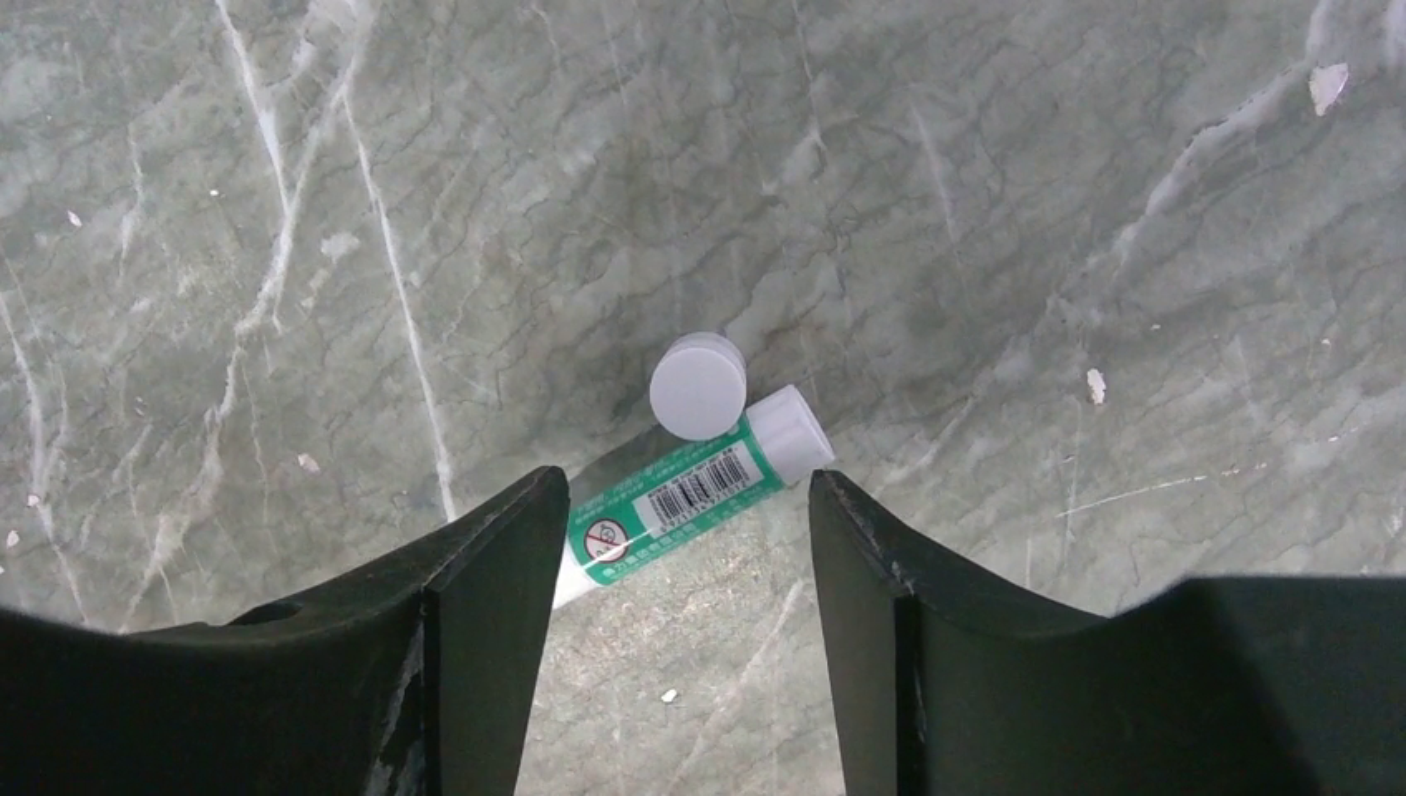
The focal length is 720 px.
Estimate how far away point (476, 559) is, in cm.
9.6
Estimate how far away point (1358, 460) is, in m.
0.17
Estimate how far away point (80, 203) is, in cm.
16.4
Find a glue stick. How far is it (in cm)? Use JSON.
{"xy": [735, 468], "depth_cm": 15.4}
